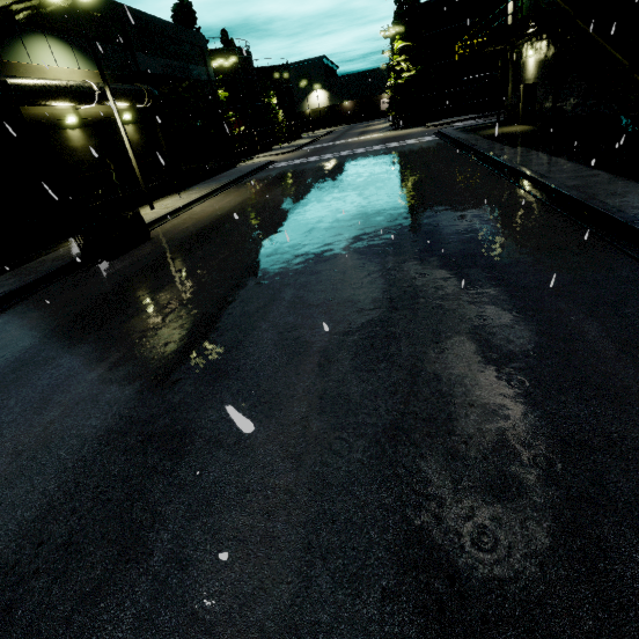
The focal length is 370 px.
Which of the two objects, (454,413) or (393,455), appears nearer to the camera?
(393,455)

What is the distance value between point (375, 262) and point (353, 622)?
6.76 metres

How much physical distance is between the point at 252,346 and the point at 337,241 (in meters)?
5.15

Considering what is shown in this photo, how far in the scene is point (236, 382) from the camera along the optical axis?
17.6ft

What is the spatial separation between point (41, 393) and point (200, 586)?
15.5 ft

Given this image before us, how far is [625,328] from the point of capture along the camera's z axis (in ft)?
16.2

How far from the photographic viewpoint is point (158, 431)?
15.6 feet

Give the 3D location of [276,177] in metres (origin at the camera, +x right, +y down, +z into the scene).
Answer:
(-2.98, -9.82, 25.00)

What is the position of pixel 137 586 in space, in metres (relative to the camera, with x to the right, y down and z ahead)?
(-1.51, 2.19, 3.15)

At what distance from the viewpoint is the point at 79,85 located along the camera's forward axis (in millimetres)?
16300

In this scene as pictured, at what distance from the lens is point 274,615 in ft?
9.23

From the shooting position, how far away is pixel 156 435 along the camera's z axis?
4.67 meters

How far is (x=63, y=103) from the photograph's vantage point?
15715 millimetres

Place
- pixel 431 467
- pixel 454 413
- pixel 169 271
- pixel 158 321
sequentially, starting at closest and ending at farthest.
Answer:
pixel 431 467, pixel 454 413, pixel 158 321, pixel 169 271

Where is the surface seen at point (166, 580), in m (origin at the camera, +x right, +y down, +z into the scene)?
(-1.27, 2.15, 3.15)

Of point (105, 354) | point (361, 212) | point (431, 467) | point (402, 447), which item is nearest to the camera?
point (431, 467)

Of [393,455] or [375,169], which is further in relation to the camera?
[375,169]

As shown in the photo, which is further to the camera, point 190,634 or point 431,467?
point 431,467

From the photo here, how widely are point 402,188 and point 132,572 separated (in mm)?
14730

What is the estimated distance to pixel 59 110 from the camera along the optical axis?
1686 centimetres

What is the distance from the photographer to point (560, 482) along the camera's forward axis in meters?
3.31

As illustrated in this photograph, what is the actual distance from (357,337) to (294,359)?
104 centimetres

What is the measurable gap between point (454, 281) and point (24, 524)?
6.91 meters
